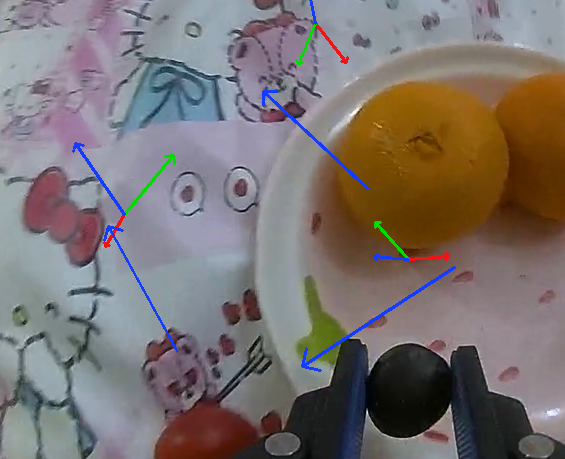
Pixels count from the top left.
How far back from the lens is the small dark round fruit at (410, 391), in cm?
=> 10.6
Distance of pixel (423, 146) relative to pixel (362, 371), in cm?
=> 7.5
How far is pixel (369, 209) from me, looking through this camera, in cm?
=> 15.6
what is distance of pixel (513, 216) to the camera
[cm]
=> 17.9
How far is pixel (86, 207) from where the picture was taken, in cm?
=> 18.7
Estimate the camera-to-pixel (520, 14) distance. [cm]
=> 20.5
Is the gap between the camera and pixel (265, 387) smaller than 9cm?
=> no
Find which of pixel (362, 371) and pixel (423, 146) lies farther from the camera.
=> pixel (423, 146)
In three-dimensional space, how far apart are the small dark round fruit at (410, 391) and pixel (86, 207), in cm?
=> 15.0
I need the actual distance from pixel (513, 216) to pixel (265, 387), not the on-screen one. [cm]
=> 12.5
